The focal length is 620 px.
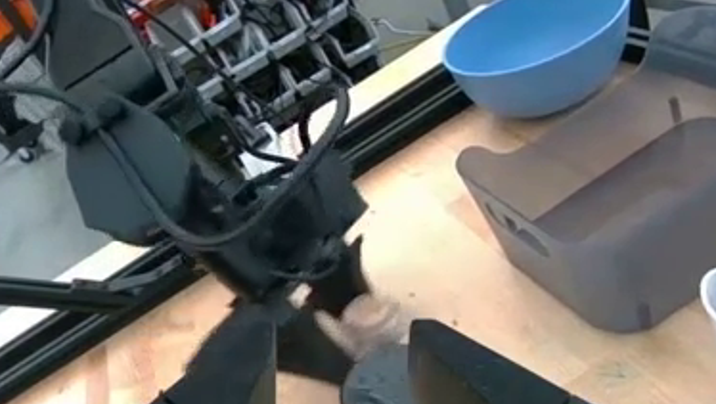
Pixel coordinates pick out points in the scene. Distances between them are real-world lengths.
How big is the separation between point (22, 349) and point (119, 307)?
0.124 metres

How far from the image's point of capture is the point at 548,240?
348mm

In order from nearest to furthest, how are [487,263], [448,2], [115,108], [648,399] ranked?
[115,108] < [648,399] < [487,263] < [448,2]

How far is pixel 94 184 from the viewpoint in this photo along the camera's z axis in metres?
0.295

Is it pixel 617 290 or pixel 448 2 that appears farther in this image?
pixel 448 2

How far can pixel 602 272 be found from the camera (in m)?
0.335

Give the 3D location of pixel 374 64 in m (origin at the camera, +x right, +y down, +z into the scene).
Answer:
(0.049, -0.500, 2.317)

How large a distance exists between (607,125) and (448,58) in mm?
155

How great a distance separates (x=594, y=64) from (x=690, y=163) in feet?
0.347

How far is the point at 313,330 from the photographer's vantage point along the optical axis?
35.3 centimetres

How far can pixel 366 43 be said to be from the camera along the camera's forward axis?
228.2 cm

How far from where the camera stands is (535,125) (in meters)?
0.555

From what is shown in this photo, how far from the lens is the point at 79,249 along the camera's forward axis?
2628mm

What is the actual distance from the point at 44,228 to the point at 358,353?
306.8 centimetres

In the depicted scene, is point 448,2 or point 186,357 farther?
point 448,2

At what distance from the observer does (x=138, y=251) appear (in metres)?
0.668

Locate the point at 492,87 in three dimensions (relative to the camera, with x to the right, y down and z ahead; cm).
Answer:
(10.5, -9.1, 51.6)

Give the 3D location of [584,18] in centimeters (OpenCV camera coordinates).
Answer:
(18.9, -15.5, 56.0)

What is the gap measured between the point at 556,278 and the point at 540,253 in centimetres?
1.9

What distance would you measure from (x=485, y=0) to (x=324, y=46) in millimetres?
980

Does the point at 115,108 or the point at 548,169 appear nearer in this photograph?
the point at 115,108

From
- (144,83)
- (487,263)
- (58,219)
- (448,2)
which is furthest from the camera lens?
(58,219)

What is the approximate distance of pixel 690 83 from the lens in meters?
0.472
